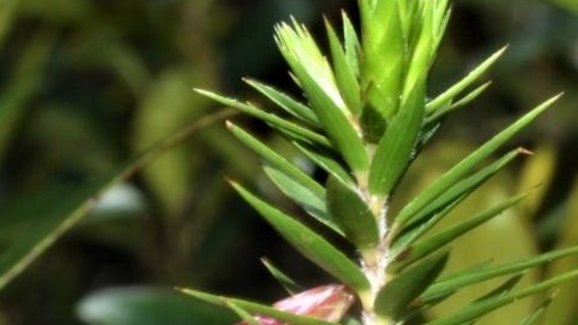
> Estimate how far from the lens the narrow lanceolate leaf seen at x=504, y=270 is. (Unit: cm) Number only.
12.5
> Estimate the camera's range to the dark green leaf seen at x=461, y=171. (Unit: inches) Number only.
4.9
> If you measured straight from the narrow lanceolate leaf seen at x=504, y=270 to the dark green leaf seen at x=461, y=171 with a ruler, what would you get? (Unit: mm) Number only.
7
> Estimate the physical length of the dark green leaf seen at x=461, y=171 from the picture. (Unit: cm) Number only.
1.2
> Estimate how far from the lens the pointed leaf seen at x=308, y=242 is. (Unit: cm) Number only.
12.7
